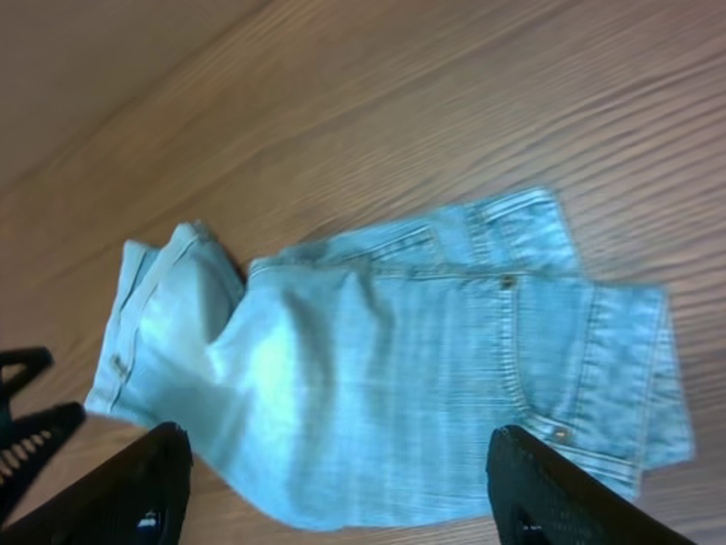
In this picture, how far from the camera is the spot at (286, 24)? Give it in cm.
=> 49.4 cm, roughly.
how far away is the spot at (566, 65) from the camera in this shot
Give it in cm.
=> 38.2 cm, roughly.
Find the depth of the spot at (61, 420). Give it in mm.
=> The spot at (61, 420) sits about 269 mm away.
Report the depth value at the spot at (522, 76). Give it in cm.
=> About 39.5 cm from the camera.
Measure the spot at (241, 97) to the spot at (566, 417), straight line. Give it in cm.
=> Roughly 42.1 cm in a straight line.
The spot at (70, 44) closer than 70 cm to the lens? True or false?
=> true
